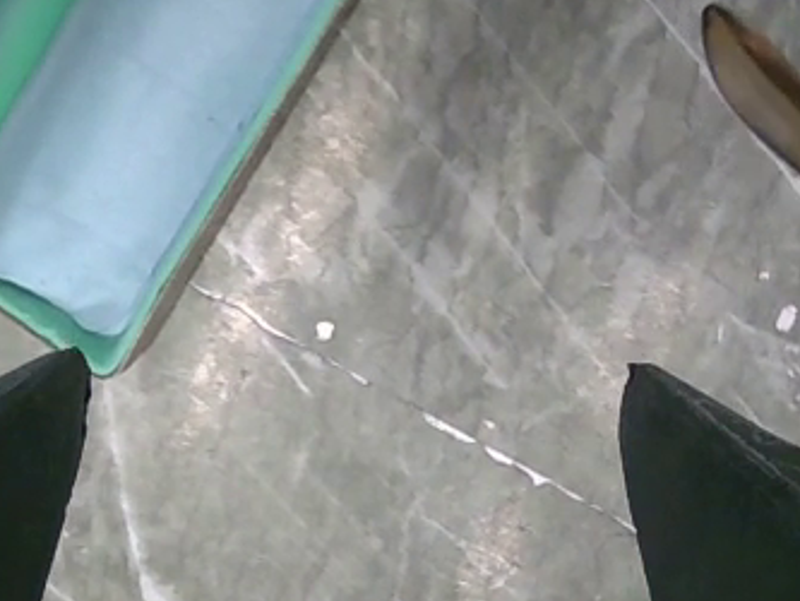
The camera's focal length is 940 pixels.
1. Moving forward 320mm along where it's aimed, does the hand stay short of the light blue cloth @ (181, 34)? Answer yes or no.
no
2. how much left or right till im lined up with the light blue cloth
In millimeters, please.
left 57mm
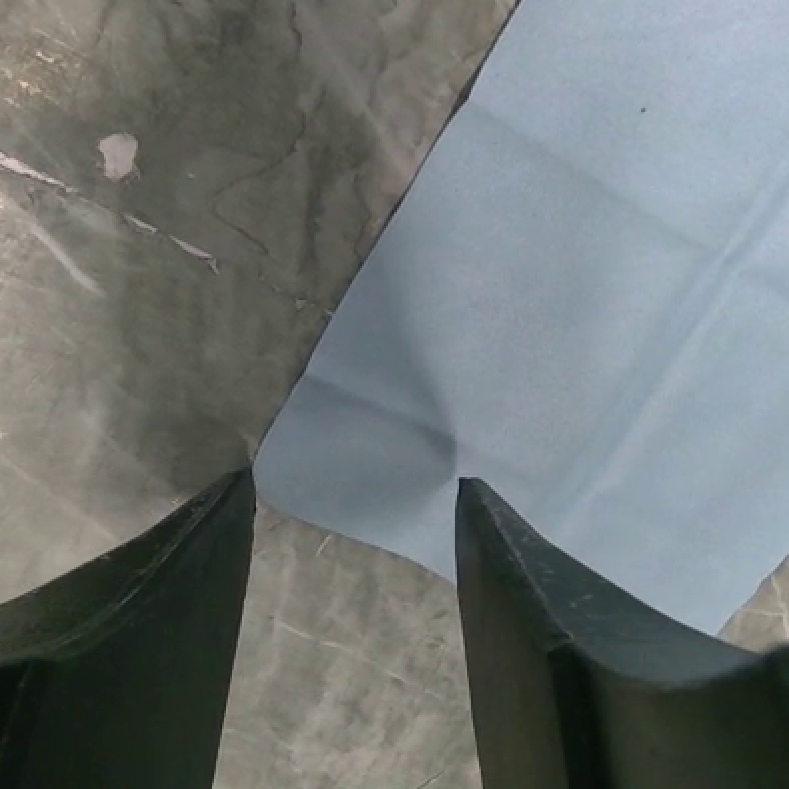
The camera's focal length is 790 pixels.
3. Moving forward 63mm along where it's aimed, does the hand stay short of the light blue cloth @ (713, 223)? Answer yes or no.
no
4. how much left or right till im lined up with the light blue cloth @ (713, 223)
In millimeters, please.
right 69mm
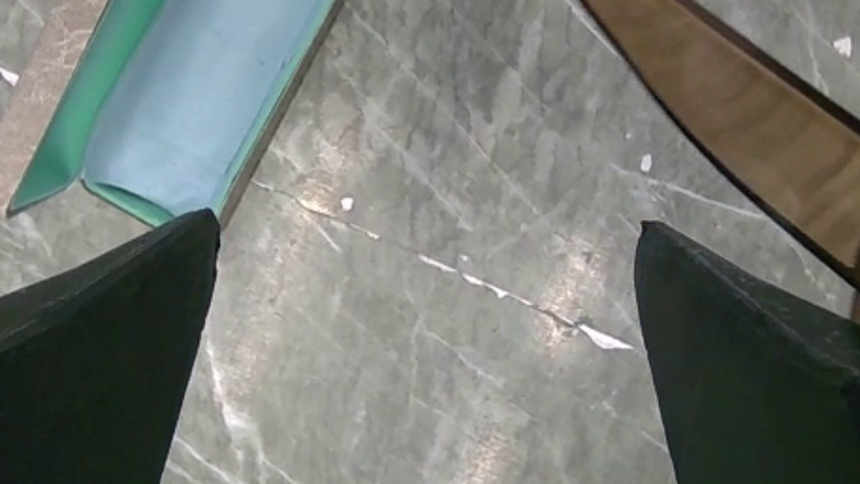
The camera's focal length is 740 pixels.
5. Moving forward 70mm along where it's aimed, does the hand stay short of the light blue cloth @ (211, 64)? Answer yes or no.
yes
6. how much left or right till im lined up with the light blue cloth
In millimeters, please.
left 106mm
